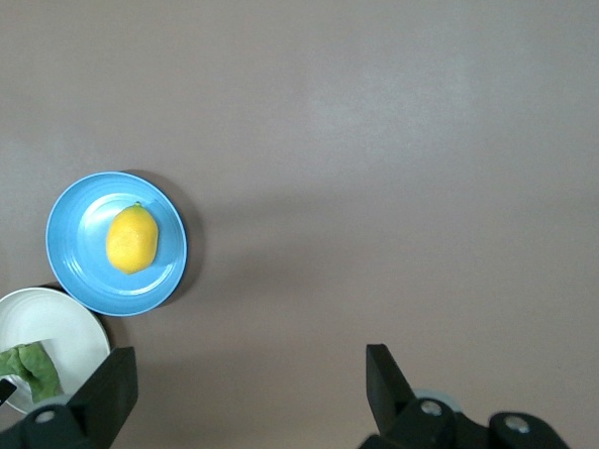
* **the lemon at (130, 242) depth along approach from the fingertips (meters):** 0.316
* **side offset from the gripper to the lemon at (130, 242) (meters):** left: 0.167
